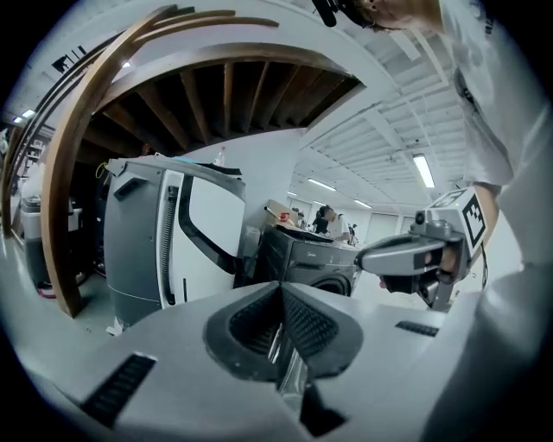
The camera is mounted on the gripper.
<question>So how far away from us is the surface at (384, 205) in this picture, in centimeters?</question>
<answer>approx. 469.2cm</answer>
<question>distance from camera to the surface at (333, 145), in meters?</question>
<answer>approx. 2.360m</answer>
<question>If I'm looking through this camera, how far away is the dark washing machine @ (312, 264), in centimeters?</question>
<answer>approx. 59.6cm</answer>
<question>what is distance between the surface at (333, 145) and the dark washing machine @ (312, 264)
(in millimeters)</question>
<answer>approx. 2665mm</answer>
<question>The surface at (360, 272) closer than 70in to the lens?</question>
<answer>yep</answer>
